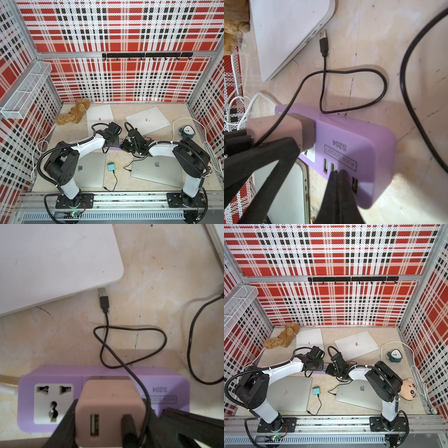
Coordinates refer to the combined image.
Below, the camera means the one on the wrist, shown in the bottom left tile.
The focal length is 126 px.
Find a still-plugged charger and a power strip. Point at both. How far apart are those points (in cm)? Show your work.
Still-plugged charger: at (108, 398), depth ≈ 7.5 cm
Power strip: at (166, 385), depth ≈ 11.7 cm
Difference in the image plane ≈ 5.5 cm
Depth difference = 11.7 − 7.5 = 4.2 cm
Total distance = √(difference in the image plane² + depth difference²) = √(5.5² + 4.2²) = 6.9 cm
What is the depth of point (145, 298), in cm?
14.6
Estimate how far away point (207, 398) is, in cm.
15.3
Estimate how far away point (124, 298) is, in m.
0.14
